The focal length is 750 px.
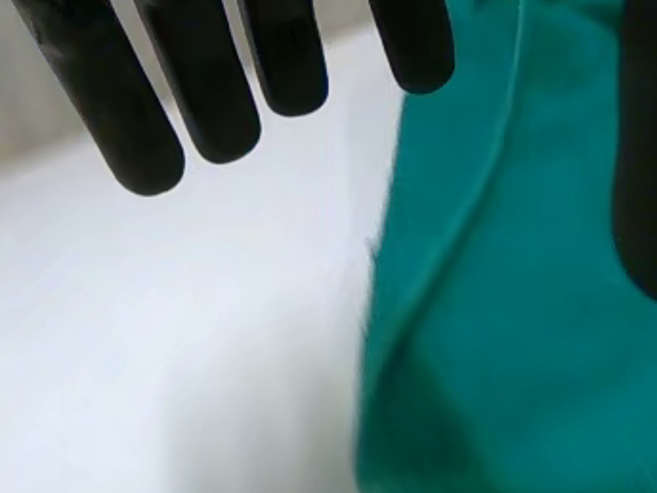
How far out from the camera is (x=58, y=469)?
29.2cm

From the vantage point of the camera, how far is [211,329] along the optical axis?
34.0 centimetres

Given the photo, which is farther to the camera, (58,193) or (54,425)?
(58,193)

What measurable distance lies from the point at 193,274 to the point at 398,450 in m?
0.190

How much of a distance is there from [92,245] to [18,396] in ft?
0.484

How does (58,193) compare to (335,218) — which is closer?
(335,218)

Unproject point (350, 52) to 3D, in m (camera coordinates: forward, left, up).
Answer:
(0.652, -0.020, 0.169)

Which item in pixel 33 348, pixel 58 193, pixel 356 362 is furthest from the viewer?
pixel 58 193

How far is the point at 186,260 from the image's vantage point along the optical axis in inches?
16.15

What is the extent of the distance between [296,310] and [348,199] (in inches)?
3.70

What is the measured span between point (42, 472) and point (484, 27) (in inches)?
13.27

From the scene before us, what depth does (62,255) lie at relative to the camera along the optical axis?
48.3 cm

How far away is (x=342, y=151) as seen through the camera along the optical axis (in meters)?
0.462

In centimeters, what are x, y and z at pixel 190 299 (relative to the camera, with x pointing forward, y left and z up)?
(36.9, 6.6, -2.5)

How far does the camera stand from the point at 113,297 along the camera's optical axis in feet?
1.320

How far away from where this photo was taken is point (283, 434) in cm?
26.2

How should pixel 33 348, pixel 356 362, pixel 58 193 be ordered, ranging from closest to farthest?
pixel 356 362, pixel 33 348, pixel 58 193

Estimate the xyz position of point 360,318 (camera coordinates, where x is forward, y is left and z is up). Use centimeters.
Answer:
(30.6, -1.3, -2.9)

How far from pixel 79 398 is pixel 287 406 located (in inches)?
4.20

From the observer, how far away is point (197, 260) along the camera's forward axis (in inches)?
15.95

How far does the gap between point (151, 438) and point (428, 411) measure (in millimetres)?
109

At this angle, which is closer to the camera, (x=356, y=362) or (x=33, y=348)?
(x=356, y=362)

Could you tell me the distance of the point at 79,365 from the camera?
0.354m
